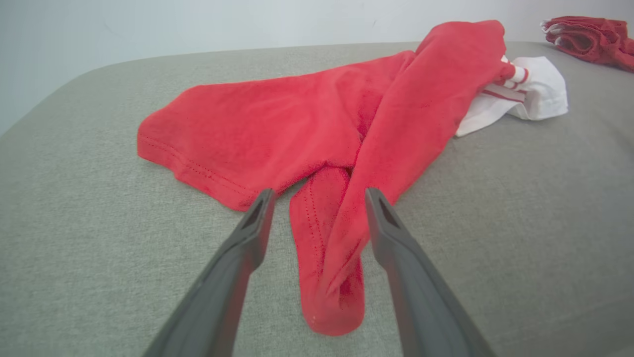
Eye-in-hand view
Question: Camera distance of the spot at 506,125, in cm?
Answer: 24.3cm

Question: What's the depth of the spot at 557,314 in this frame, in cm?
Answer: 13.8cm

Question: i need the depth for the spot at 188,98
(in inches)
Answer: 7.7in

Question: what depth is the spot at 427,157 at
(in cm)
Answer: 18.8cm

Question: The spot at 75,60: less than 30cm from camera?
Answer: nope

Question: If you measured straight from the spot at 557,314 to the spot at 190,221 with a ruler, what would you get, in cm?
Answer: 24.8cm

